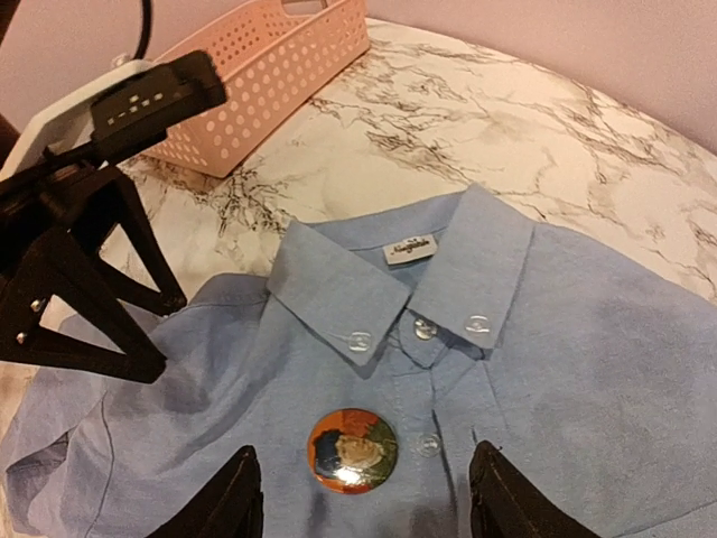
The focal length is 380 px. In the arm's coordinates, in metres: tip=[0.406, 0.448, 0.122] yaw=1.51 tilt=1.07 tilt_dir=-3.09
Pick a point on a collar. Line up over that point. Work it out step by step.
Collar: at (350, 302)
Spot straight below the gripper: (399, 482)
Offset right in the picture ≈ -0.019 m
Offset up in the picture ≈ 0.092 m
Picture right, in the arm's axes = (cos(yaw), sin(yaw)) = (cos(1.51), sin(1.51)) = (0.061, 0.998)
Picture up, in the arm's axes = (-sin(yaw), cos(yaw)) = (-0.998, 0.061)
Move = offset right × picture right + offset up × picture up = -0.019 × (0.061, 0.998) + 0.092 × (-0.998, 0.061) = (-0.093, -0.013) m
Goal = tip + move = (0.406, 0.448) + (-0.093, -0.013) = (0.313, 0.435) m
Distance to move = √((-0.093)² + (-0.013)²) = 0.094 m
Lined up before the move (within 0.02 m)? 0.094 ≥ 0.02, so no
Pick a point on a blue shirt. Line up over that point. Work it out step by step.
Blue shirt: at (568, 358)
Spot straight below the gripper: (399, 482)
Offset right in the picture ≈ 0.086 m
Offset up in the picture ≈ 0.046 m
Picture right, in the arm's axes = (cos(yaw), sin(yaw)) = (cos(1.51), sin(1.51)) = (0.061, 0.998)
Picture up, in the arm's axes = (-sin(yaw), cos(yaw)) = (-0.998, 0.061)
Move = offset right × picture right + offset up × picture up = 0.086 × (0.061, 0.998) + 0.046 × (-0.998, 0.061) = (-0.041, 0.089) m
Goal = tip + move = (0.406, 0.448) + (-0.041, 0.089) = (0.365, 0.537) m
Distance to move = √((-0.041)² + 0.089²) = 0.098 m
Lined up before the move (within 0.02 m)? 0.098 ≥ 0.02, so no
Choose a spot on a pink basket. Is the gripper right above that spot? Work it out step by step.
Pink basket: at (275, 56)
Spot straight below the gripper: (399, 482)
Offset right in the picture ≈ -0.080 m
Offset up in the picture ≈ 0.332 m
Picture right, in the arm's axes = (cos(yaw), sin(yaw)) = (cos(1.51), sin(1.51)) = (0.061, 0.998)
Picture up, in the arm's axes = (-sin(yaw), cos(yaw)) = (-0.998, 0.061)
Move = offset right × picture right + offset up × picture up = -0.080 × (0.061, 0.998) + 0.332 × (-0.998, 0.061) = (-0.336, -0.060) m
Goal = tip + move = (0.406, 0.448) + (-0.336, -0.060) = (0.070, 0.388) m
Distance to move = √((-0.336)² + (-0.060)²) = 0.341 m
Lined up (within 0.02 m)? 0.341 ≥ 0.02, so no
